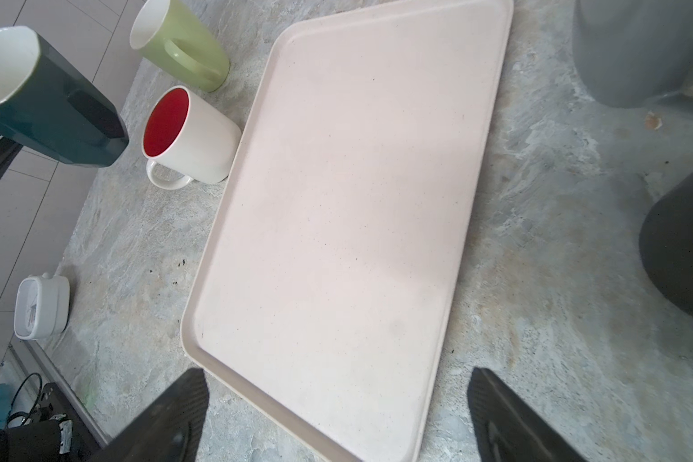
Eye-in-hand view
Prompt: Sweeping your eyes left to right across the picture, which one do you see second, the grey mug at 648,34 or the white timer at 42,306?
Response: the grey mug

Prompt: Sorting by position in the frame with the lowest in the image listed first, which of the grey mug at 648,34 or the white timer at 42,306 comes first?
Response: the white timer

Prompt: Which word wrongly describes where the white timer at 42,306 is relative to the grey mug at 648,34, left or right?
Response: right

